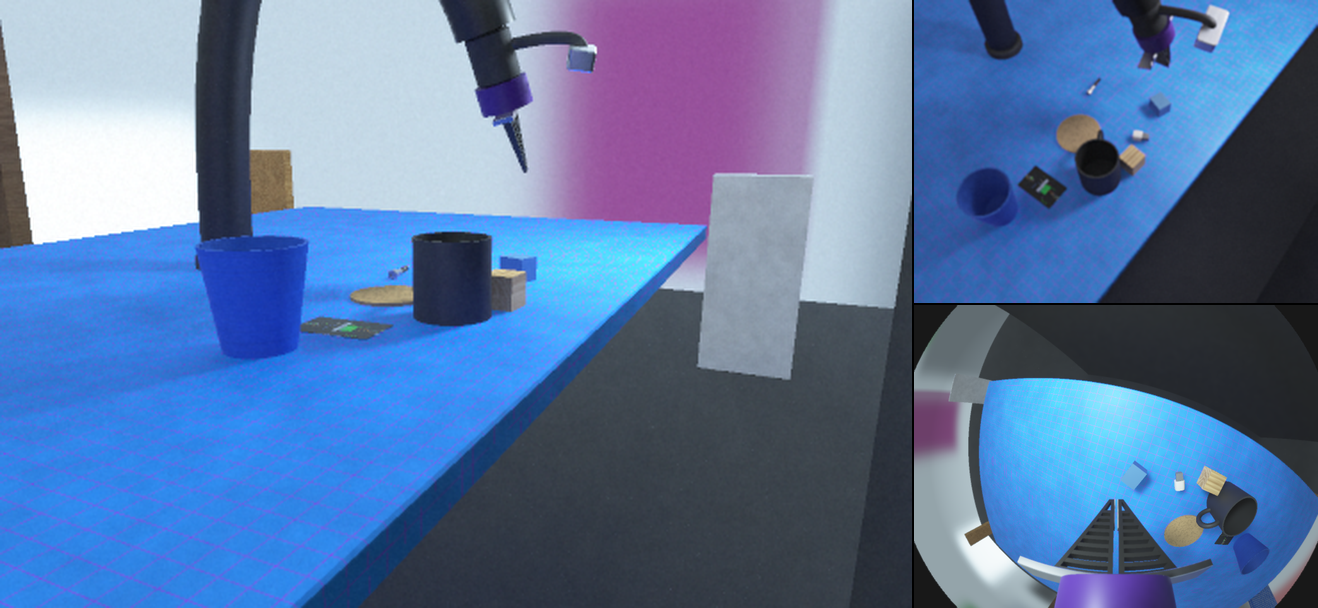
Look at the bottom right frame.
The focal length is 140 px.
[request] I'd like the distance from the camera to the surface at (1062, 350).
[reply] approximately 680 mm
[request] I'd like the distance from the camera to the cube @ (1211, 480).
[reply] approximately 190 mm
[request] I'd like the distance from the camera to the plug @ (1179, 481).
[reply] approximately 222 mm
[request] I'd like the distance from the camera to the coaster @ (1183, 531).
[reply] approximately 246 mm
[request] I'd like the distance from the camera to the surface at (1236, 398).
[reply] approximately 544 mm
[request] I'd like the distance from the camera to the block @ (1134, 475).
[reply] approximately 228 mm
